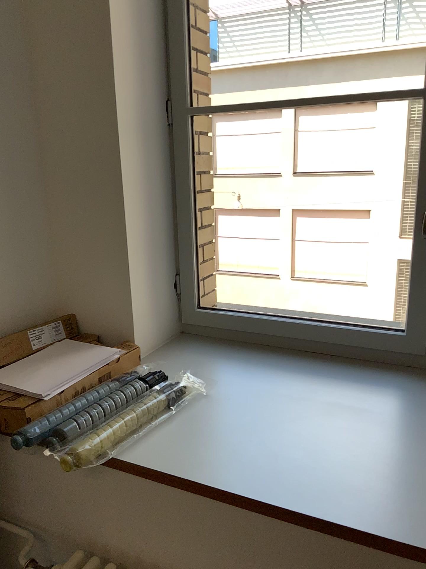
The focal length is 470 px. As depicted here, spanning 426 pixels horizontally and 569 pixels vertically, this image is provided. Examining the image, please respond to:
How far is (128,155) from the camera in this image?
56.7 inches

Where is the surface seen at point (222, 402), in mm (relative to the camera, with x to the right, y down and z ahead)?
(26, 333, 1272)

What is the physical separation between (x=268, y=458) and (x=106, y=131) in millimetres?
1002

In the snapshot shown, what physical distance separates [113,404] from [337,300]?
1251 millimetres

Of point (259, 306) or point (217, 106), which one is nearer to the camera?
point (217, 106)

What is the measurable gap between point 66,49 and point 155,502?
4.11 ft

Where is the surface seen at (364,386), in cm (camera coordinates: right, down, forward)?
(44, 31, 136)

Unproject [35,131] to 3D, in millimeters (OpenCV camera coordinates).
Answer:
(-556, -462, 1488)

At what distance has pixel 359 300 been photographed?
2023 mm

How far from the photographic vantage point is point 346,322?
158 centimetres

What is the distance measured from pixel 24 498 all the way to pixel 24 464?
0.11m

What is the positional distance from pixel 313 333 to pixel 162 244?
60 centimetres

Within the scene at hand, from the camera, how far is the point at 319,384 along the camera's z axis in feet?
4.50

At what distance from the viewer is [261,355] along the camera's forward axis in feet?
5.21

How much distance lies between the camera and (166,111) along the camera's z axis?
5.24 ft

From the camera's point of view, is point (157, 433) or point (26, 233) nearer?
point (157, 433)

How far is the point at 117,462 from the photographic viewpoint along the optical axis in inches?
41.6

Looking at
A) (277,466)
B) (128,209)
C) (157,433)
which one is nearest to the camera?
(277,466)

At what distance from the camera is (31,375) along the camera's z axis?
1.25 metres

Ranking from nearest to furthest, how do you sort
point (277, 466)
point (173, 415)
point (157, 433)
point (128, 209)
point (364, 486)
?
point (364, 486), point (277, 466), point (157, 433), point (173, 415), point (128, 209)

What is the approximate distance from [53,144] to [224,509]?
3.79 ft

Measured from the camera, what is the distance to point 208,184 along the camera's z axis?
6.23 ft
